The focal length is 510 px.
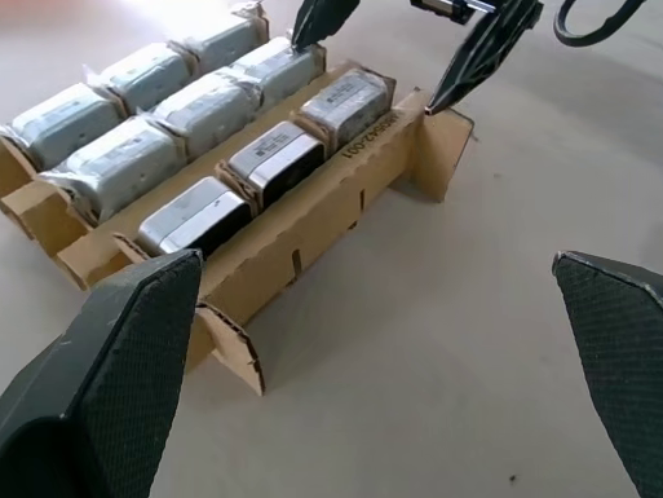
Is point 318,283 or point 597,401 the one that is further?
point 318,283

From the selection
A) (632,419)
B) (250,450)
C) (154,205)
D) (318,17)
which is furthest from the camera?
(318,17)

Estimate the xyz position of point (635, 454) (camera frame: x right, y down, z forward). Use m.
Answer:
(0.046, 0.031, 0.077)

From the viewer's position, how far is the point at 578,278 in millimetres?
94

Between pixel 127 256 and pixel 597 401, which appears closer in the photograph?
pixel 597 401

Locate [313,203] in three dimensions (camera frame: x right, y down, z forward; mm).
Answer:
(-7, -19, 212)

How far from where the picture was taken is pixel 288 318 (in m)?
0.223

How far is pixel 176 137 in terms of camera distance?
0.728ft

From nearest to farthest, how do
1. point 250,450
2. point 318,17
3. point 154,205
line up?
point 250,450 < point 154,205 < point 318,17

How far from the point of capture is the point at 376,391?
0.660ft

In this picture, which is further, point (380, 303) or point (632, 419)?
point (380, 303)

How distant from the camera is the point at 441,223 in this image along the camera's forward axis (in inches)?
10.14

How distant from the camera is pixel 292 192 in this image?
0.220 metres

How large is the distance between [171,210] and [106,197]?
3.1 centimetres

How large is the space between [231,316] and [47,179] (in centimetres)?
9.1

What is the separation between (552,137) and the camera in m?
0.296

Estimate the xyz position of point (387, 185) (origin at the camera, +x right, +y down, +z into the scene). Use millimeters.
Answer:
(28, -32, 256)

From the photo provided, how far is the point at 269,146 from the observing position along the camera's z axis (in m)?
0.218

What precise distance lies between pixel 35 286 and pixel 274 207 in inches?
4.69

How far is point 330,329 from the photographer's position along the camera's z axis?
220 mm

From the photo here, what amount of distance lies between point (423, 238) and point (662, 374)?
183 millimetres

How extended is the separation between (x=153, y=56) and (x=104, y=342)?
0.755 feet

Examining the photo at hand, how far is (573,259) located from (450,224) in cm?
16.2
